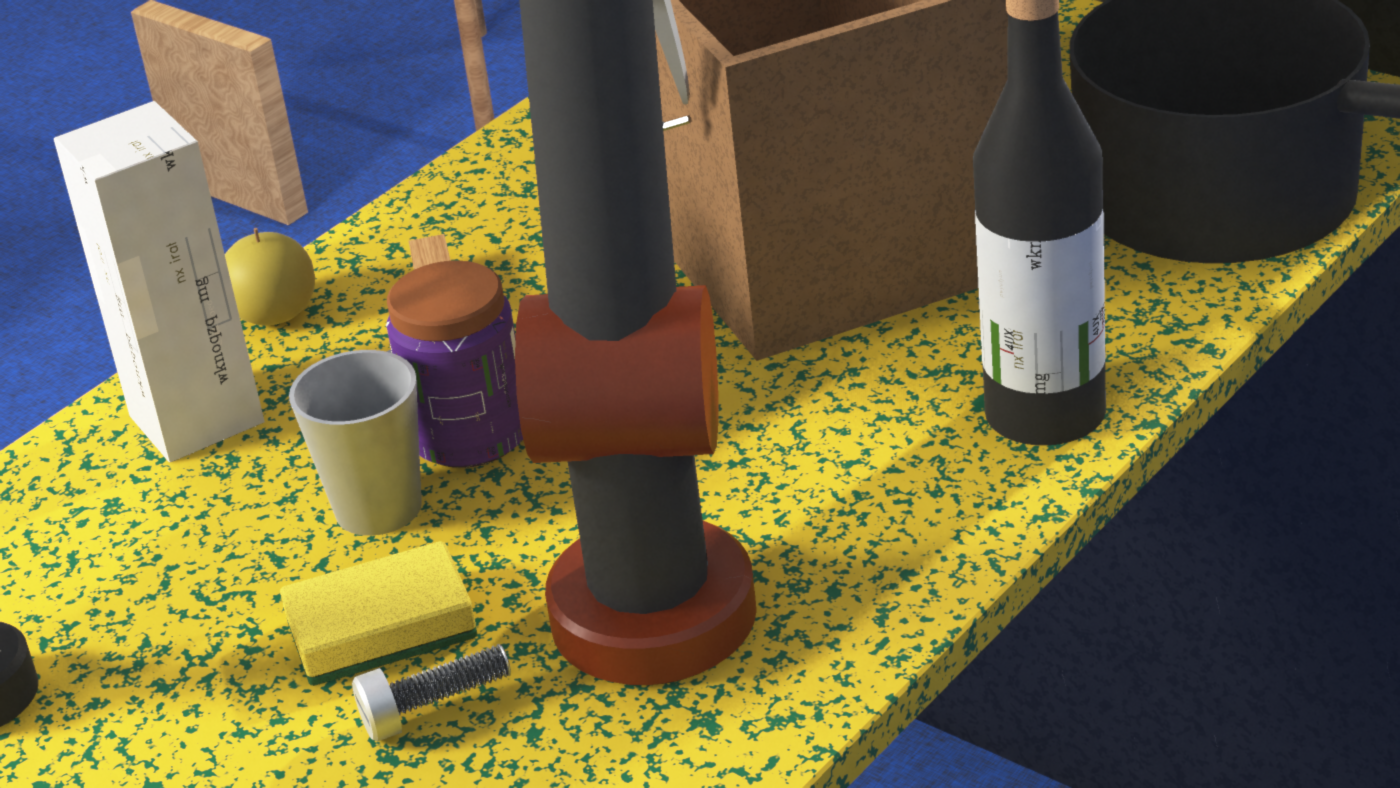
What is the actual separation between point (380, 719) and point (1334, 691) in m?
1.146

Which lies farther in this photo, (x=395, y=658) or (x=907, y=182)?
(x=907, y=182)

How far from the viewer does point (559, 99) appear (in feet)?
4.605

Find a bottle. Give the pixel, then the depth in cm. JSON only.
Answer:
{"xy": [1040, 245], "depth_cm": 159.3}

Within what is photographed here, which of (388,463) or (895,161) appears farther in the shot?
(895,161)

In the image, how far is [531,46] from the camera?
1408 mm

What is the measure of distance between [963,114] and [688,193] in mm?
194

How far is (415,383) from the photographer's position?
5.367ft

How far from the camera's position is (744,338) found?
1794mm

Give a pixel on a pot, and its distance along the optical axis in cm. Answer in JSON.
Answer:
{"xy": [1233, 159], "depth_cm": 177.3}

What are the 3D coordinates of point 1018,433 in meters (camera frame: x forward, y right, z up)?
(1.680, 0.198, -0.024)

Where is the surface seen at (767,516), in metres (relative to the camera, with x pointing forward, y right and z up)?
(1.649, 0.041, -0.075)

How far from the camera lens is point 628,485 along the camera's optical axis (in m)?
1.478

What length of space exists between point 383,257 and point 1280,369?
2.498ft

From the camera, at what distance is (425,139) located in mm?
3855

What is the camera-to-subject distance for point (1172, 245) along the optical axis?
1826 mm

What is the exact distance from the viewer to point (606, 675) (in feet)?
5.027

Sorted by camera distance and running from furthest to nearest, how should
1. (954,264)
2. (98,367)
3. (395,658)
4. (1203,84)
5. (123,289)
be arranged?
(98,367), (1203,84), (954,264), (123,289), (395,658)

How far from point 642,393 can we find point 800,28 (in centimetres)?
65.3
